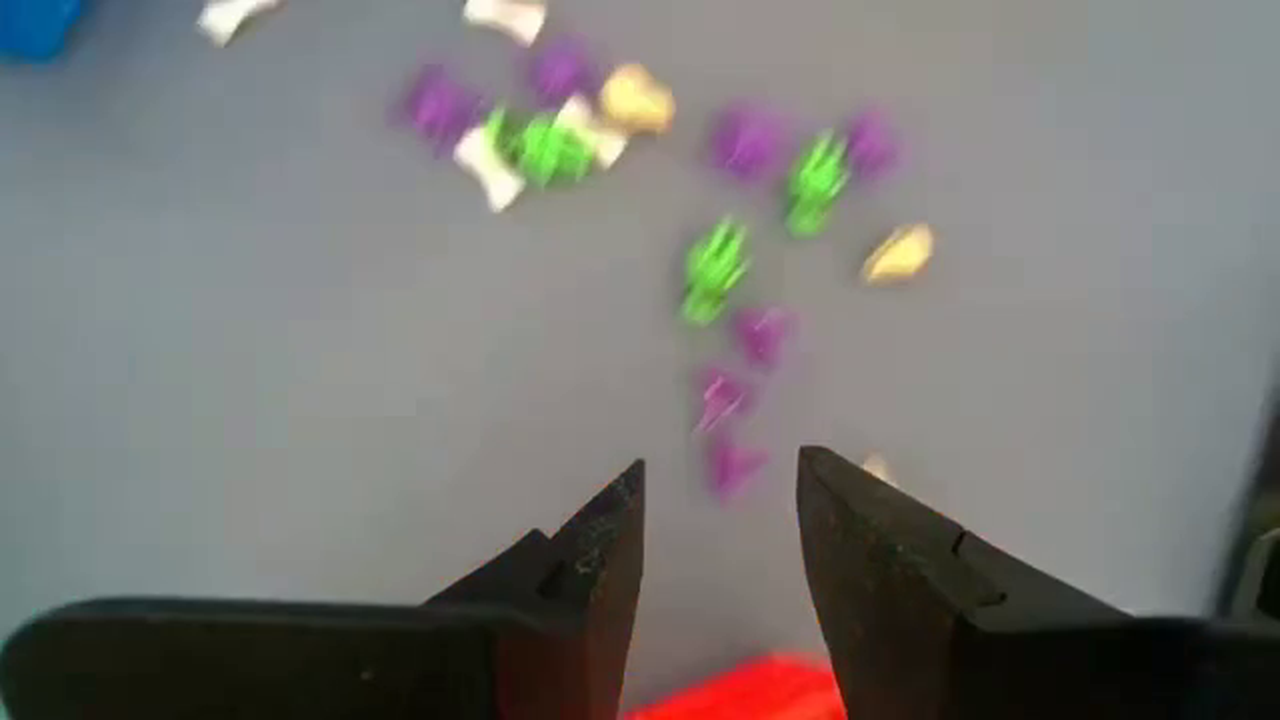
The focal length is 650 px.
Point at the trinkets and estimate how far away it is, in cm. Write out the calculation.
Position in the image: (713, 269)
Opposite edges: (686, 318), (737, 225)
Size in the image = sqrt((737 - 686)**2 + (318 - 225)**2) = 106 px
Physical size ~ 3.8 cm
Distance from the camera = focal length * physical size / size in the image = 650 * 3.8 / 106 = 23.3 cm
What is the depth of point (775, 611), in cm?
22.6
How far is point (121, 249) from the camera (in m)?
0.186
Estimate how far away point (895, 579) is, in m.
0.070
